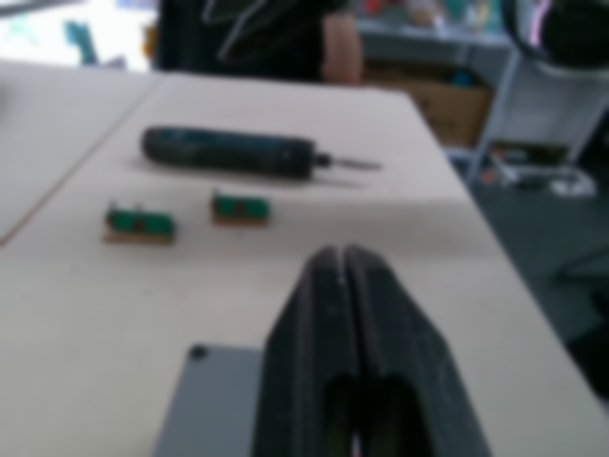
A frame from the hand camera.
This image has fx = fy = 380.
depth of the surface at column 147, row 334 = 8 inches
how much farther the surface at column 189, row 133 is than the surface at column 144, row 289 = 4 inches
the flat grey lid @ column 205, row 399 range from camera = 5 inches
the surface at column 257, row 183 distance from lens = 14 inches
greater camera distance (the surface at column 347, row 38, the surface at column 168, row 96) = the surface at column 347, row 38
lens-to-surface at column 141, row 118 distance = 18 inches
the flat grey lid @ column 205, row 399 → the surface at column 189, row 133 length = 11 inches
